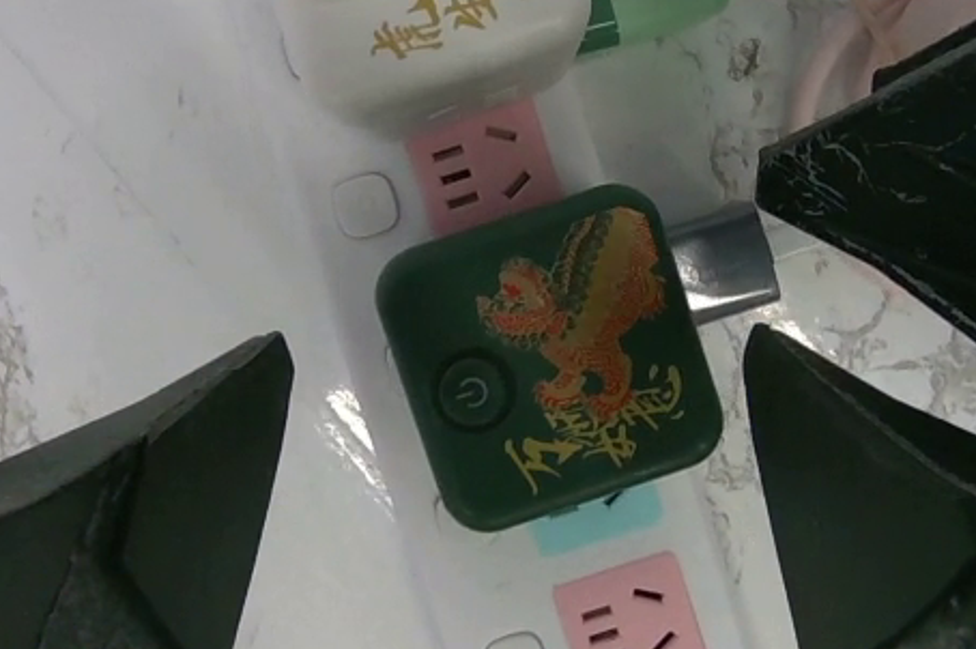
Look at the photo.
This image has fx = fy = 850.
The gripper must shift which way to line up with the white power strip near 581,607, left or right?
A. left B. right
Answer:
B.
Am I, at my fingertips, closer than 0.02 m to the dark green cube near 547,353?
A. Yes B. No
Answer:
A.
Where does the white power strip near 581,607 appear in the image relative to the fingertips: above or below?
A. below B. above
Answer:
A.
